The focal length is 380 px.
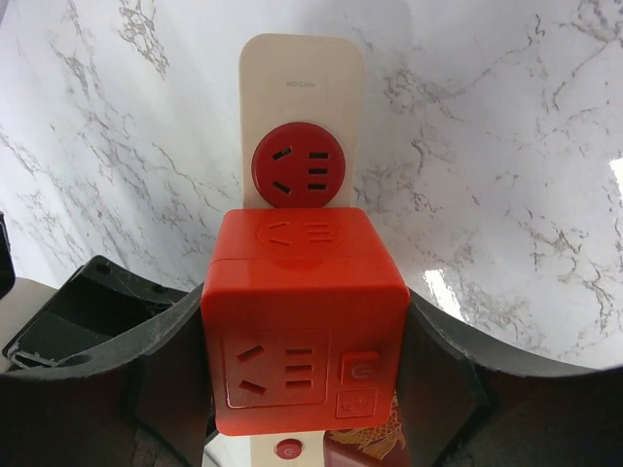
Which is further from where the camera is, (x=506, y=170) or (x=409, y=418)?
(x=506, y=170)

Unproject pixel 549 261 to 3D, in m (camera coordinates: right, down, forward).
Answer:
(0.098, 0.011, 0.154)

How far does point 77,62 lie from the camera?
0.906 ft

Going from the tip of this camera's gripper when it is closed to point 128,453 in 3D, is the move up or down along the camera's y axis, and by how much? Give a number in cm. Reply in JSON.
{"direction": "down", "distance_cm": 2.0}

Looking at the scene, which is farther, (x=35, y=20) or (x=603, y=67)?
(x=35, y=20)

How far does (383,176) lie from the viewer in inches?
7.10

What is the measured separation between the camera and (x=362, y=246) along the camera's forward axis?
12.5 cm

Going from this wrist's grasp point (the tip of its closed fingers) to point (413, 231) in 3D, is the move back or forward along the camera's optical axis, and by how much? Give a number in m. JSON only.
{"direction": "forward", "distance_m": 0.032}

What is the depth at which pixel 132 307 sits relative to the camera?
0.688 ft

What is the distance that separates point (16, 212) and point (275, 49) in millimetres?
431

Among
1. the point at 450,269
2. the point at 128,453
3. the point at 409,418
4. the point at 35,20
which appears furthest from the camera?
the point at 35,20

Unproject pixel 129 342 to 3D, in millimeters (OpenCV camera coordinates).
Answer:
(-41, 25, 85)

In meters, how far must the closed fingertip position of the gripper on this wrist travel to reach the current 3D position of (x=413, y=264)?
0.065

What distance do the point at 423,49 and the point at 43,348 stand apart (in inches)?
8.21

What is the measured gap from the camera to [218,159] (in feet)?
0.762

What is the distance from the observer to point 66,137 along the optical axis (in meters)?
0.316

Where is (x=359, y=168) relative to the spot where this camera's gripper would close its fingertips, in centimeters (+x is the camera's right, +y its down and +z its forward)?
(2.6, -5.3, 3.6)

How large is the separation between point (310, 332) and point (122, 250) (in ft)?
0.884

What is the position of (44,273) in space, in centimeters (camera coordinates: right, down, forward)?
(-30.4, 4.5, 43.1)

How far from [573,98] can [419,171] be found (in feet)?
0.202

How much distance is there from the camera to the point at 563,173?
142 mm

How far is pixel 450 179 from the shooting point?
16.5 centimetres

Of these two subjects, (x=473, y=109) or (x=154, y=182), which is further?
(x=154, y=182)

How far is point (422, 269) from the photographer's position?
0.605 feet

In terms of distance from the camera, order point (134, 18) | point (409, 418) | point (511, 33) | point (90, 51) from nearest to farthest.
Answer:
point (409, 418)
point (511, 33)
point (134, 18)
point (90, 51)

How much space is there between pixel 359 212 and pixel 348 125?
0.033 metres

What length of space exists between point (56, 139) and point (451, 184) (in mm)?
328
